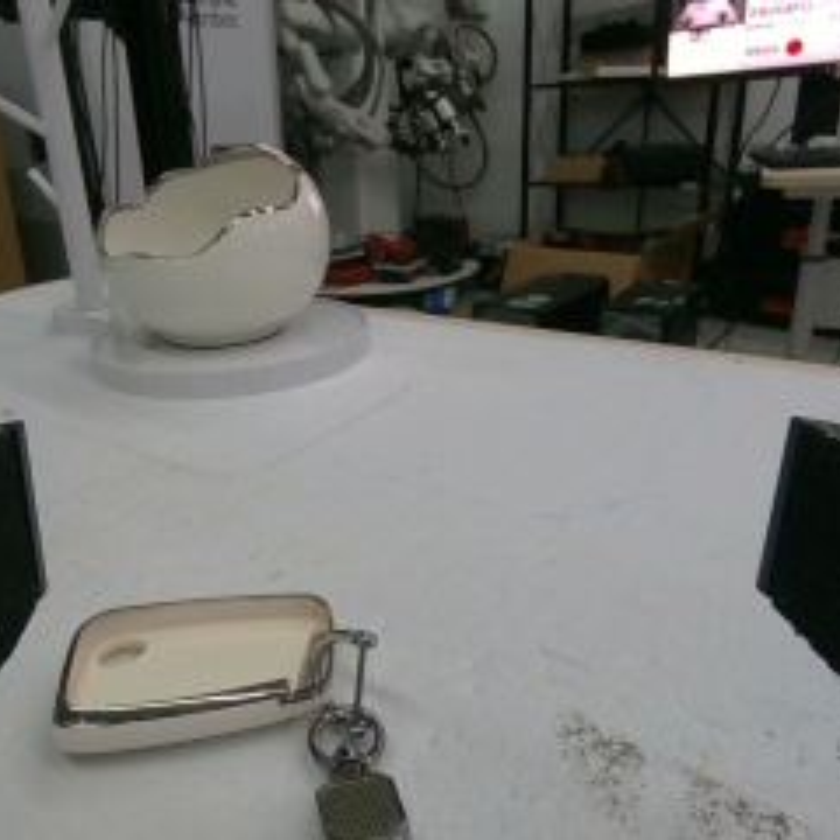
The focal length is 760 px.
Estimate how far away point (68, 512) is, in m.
0.286
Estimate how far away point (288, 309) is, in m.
0.427
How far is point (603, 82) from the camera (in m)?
2.795
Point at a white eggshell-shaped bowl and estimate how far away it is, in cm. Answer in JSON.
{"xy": [218, 243], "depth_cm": 38.5}
